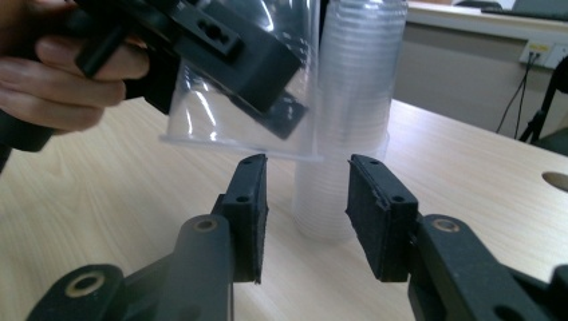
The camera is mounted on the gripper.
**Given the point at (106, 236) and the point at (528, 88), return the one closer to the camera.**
point at (106, 236)

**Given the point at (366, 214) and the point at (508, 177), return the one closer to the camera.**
point at (366, 214)

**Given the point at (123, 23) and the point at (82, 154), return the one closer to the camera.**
point at (123, 23)

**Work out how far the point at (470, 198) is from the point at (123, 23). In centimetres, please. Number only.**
34.6

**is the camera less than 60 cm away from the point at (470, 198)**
Yes.

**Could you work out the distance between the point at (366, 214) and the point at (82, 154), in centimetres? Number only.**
37.2

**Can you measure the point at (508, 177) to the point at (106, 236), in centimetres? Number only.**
44.1

